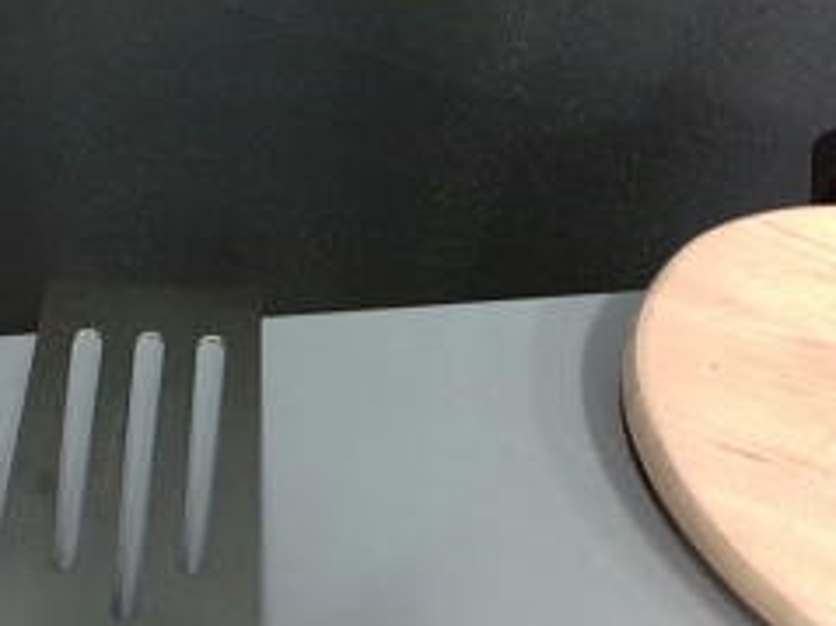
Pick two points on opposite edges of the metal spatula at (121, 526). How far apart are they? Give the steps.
Physical size ≈ 4.2 cm
Edges: (1, 526), (257, 526)
Size in the image = 257 - 1 = 256 px
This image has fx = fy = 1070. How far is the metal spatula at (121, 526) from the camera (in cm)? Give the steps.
Distance from the camera = focal length · physical size / size in the image = 1070 · 4.2 / 256 = 17.6 cm
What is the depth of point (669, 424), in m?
0.184
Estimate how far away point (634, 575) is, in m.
0.185
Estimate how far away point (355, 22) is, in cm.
33.6
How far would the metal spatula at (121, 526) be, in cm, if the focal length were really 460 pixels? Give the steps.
Distance from the camera = focal length · physical size / size in the image = 460 · 4.2 / 256 = 7.5 cm
